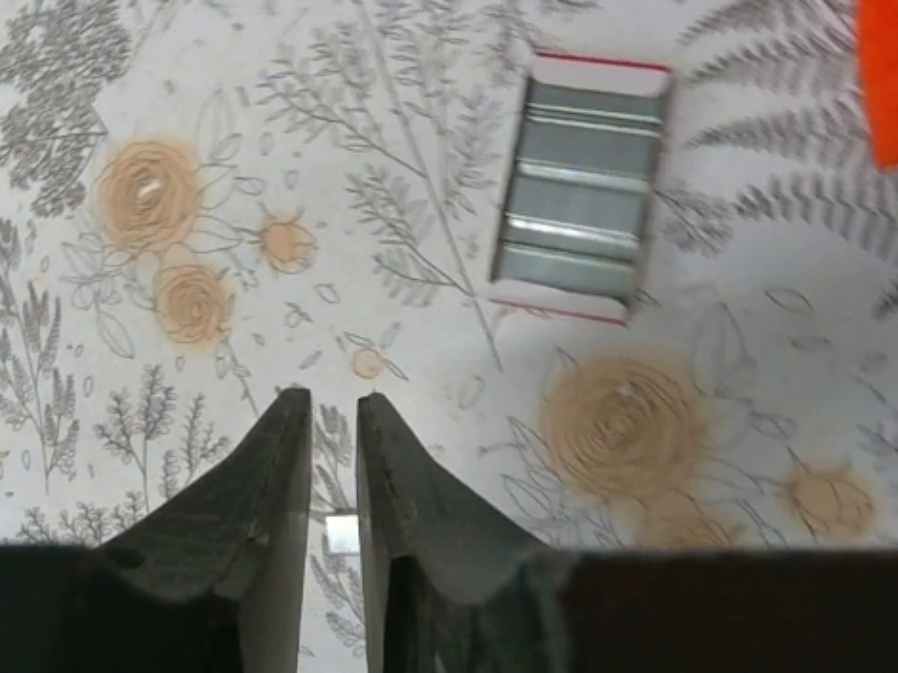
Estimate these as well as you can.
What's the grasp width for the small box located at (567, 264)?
4.0 centimeters

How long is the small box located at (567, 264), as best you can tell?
7.2 centimeters

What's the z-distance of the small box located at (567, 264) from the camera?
23.9 centimeters

